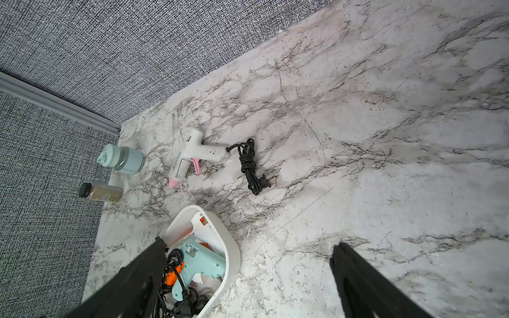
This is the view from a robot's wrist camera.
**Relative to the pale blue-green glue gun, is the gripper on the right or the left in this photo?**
right

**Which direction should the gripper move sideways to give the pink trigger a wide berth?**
right

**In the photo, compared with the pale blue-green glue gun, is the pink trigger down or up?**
up

